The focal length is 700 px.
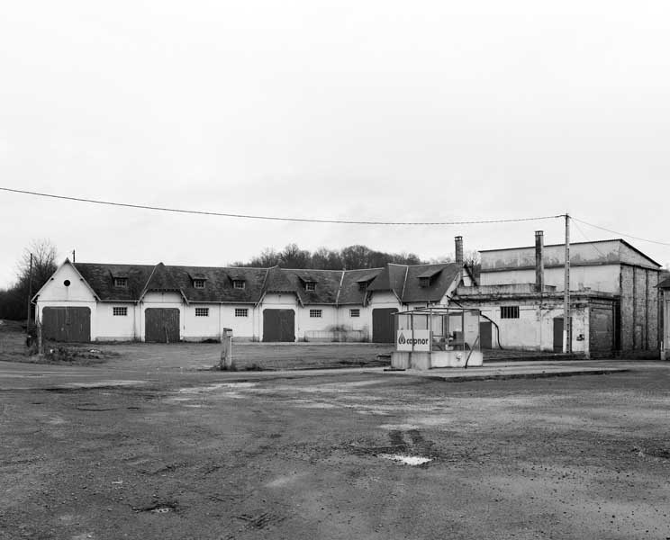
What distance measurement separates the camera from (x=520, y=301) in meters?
48.6

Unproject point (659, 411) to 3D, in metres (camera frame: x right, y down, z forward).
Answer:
(6.57, 2.87, 14.27)

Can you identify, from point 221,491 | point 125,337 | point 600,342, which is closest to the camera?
point 221,491

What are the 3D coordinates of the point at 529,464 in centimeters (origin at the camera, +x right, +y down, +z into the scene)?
(240, 241, 870)

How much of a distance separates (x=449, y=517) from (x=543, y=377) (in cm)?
1939

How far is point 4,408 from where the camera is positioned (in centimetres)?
1398

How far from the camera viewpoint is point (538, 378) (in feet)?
79.9

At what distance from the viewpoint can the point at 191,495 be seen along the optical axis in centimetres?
714

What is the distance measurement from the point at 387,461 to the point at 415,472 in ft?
2.62

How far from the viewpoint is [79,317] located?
5447 cm

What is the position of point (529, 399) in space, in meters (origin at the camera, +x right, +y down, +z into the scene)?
(4.65, 3.09, 16.88)

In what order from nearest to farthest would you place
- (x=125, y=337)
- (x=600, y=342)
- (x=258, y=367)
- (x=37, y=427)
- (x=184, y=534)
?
(x=184, y=534) → (x=37, y=427) → (x=258, y=367) → (x=600, y=342) → (x=125, y=337)

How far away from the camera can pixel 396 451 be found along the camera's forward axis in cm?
964

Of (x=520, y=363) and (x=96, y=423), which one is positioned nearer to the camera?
(x=96, y=423)

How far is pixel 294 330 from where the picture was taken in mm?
58531

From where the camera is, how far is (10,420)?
12211 millimetres

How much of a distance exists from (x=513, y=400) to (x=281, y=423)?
678 cm

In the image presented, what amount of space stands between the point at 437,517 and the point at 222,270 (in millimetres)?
54499

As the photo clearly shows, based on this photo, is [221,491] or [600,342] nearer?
[221,491]

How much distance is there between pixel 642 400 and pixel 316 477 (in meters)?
11.4

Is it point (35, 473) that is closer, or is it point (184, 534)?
point (184, 534)

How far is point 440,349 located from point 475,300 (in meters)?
23.8

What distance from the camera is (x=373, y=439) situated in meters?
10.7
